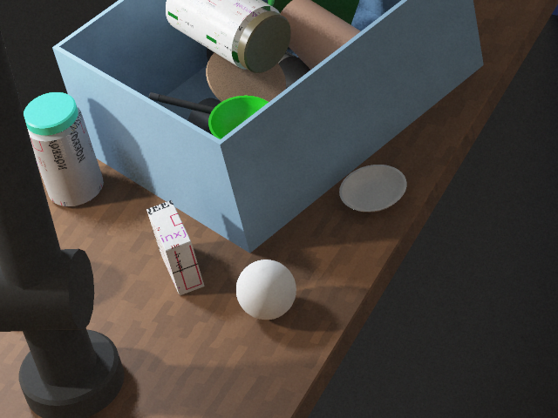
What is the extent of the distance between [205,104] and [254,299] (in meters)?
0.32

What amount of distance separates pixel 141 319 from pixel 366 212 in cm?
28.6

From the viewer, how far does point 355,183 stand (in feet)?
8.36

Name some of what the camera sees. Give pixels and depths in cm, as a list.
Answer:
- bowl [372, 188]: 254.0 cm
- box [175, 247]: 242.9 cm

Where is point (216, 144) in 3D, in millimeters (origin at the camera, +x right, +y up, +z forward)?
(-69, 71, 2398)

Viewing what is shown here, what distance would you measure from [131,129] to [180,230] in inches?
6.55

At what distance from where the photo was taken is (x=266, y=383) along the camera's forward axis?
235.3cm

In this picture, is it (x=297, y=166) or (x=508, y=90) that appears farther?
(x=508, y=90)

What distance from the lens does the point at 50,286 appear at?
2.25m

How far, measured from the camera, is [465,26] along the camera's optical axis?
8.569ft

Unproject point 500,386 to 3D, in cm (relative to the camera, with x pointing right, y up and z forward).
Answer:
(36.2, -28.9, 355.0)

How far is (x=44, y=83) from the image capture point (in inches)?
171.57

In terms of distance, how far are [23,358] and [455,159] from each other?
1.835ft

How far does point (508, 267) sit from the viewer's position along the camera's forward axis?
3.74m

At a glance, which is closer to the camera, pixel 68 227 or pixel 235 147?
pixel 235 147

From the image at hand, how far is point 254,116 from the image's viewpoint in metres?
2.42

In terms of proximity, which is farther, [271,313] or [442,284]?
[442,284]

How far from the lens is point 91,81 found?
2.55m
